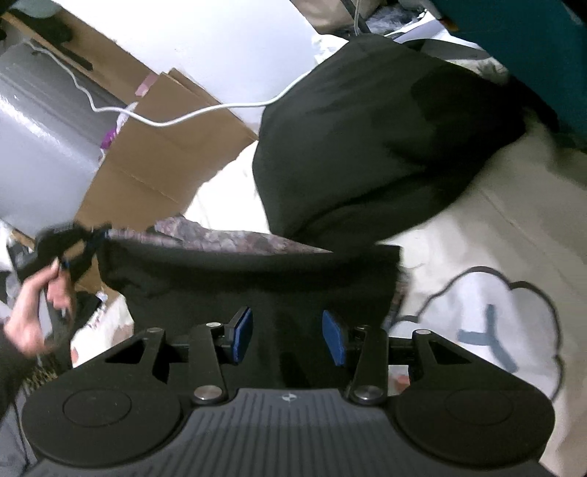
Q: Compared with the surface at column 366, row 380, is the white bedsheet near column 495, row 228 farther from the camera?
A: yep
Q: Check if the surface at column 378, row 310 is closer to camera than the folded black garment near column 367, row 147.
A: yep
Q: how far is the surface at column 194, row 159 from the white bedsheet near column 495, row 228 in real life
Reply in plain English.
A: distance from the white bedsheet near column 495, row 228 to the surface at column 194, row 159 is roughly 48.9 cm
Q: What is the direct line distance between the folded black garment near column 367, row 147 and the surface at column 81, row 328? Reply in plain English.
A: The vector from the folded black garment near column 367, row 147 to the surface at column 81, row 328 has a length of 93.4 cm.
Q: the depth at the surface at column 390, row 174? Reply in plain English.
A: The camera is separated from the surface at column 390, row 174 by 19.7 cm.
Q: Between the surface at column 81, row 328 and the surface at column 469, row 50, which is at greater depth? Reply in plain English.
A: Comparing the surface at column 469, row 50 and the surface at column 81, row 328, the more distant object is the surface at column 81, row 328.
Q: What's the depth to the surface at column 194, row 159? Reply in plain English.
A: Relative to the camera, the surface at column 194, row 159 sits at a depth of 48.0 cm.
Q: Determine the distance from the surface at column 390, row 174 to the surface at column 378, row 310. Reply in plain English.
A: The vector from the surface at column 390, row 174 to the surface at column 378, row 310 has a length of 10.5 cm.
